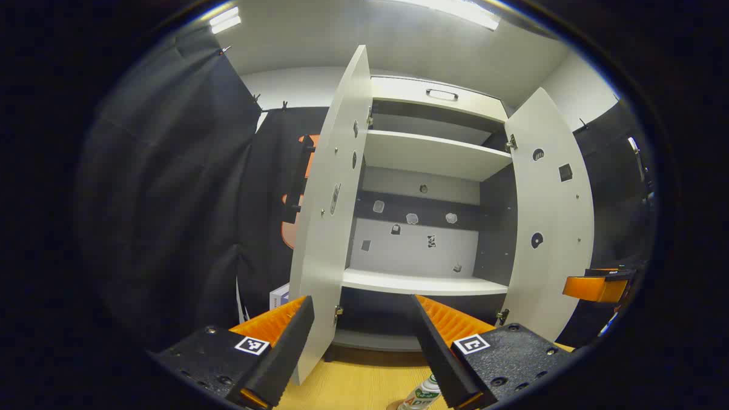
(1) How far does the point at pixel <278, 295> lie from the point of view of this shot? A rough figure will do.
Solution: 428 mm.
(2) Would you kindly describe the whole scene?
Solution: A wide-angle view shows a tall white cabinet with its doors open and its shelves looking mostly empty. Dark fabric hangs around the room, and bright lights are on the ceiling. Two black gripper fingers with orange pads and square printed markers reach in from the bottom.
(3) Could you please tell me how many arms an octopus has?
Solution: Eight arms
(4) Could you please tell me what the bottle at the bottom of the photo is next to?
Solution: The bottle is next to the right-hand gripper finger.
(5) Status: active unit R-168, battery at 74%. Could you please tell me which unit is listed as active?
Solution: R-168
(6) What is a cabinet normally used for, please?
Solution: Storing things
